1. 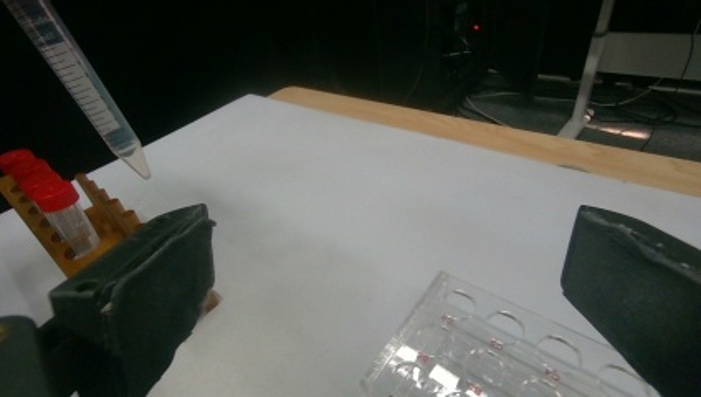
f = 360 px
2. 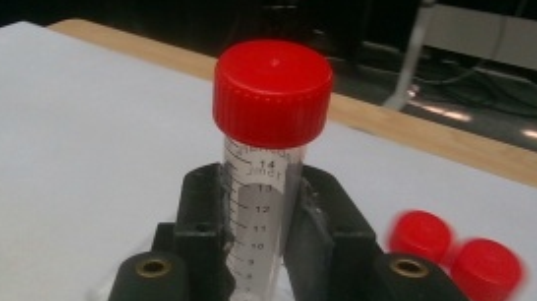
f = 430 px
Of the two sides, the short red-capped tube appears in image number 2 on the right.
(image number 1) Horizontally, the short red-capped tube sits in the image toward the left.
